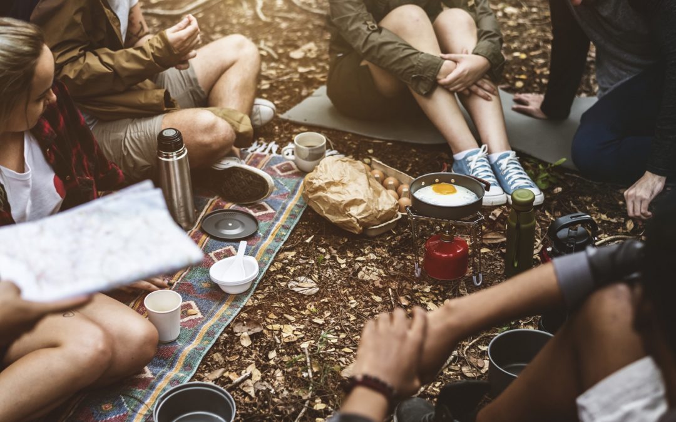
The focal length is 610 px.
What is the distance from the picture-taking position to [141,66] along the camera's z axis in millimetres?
3252

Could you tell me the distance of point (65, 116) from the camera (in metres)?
2.79

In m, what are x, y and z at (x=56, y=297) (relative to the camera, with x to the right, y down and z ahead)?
(-0.61, 0.19, 1.32)

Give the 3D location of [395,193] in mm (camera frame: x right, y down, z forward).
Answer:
(341, -103, 3594)

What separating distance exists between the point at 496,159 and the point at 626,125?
81 cm

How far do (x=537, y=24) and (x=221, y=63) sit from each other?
11.0ft

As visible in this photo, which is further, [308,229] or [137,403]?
[308,229]

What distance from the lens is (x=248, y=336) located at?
2.82 m

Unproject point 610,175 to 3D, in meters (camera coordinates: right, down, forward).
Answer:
(1.68, -0.22, 3.76)

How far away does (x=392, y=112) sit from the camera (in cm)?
438

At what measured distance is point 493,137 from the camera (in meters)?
3.74

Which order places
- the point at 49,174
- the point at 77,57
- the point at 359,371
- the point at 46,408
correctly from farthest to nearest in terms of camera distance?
1. the point at 77,57
2. the point at 49,174
3. the point at 46,408
4. the point at 359,371

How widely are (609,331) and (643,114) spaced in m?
2.55

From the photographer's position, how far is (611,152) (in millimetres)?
3650

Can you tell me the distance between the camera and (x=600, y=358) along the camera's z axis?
1.49 meters

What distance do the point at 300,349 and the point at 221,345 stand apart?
0.36 meters

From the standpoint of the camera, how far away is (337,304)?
9.95ft

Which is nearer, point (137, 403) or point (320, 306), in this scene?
point (137, 403)

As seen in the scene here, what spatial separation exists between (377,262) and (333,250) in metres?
0.25

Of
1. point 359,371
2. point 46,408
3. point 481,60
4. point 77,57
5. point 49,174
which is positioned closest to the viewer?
point 359,371

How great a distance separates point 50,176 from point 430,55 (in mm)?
2243

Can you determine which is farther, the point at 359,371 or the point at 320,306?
the point at 320,306

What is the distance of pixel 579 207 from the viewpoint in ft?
12.0
